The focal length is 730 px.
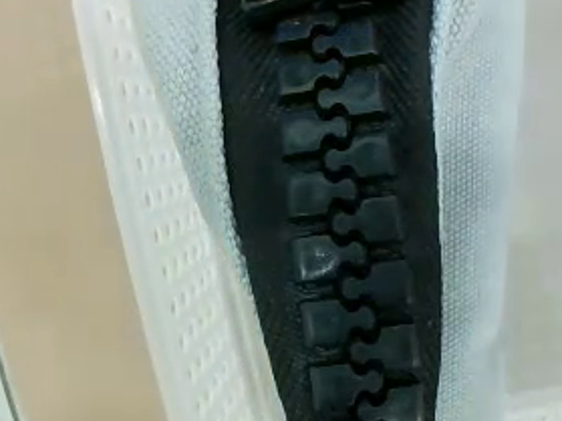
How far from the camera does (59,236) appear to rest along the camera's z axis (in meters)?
0.307

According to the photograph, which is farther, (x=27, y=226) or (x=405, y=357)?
(x=27, y=226)

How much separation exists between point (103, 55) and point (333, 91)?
154 millimetres

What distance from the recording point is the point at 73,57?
0.296 metres

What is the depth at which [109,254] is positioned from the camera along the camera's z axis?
0.305 metres

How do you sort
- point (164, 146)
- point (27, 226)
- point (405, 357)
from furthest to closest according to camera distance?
1. point (27, 226)
2. point (164, 146)
3. point (405, 357)

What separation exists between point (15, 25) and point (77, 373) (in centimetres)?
15.5

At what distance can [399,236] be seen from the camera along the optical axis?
0.086 m

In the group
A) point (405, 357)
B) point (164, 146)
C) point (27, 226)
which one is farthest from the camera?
point (27, 226)

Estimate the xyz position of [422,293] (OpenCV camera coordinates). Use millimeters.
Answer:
(17, 10, 88)

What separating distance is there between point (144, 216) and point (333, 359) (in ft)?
0.507

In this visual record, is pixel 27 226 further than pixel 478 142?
Yes

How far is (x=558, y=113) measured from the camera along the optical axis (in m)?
0.275

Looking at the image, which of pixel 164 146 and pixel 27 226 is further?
pixel 27 226

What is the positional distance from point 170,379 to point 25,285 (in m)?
0.116

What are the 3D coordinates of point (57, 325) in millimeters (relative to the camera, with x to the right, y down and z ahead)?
(-100, 50, 312)

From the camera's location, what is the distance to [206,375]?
0.252 meters

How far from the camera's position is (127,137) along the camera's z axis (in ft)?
0.757

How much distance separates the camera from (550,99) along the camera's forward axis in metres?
0.275

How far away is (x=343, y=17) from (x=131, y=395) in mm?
258

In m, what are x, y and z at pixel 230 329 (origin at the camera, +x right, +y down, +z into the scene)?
(-0.021, 0.048, 0.292)

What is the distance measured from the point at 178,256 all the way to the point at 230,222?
16.0cm

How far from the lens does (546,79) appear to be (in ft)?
0.899
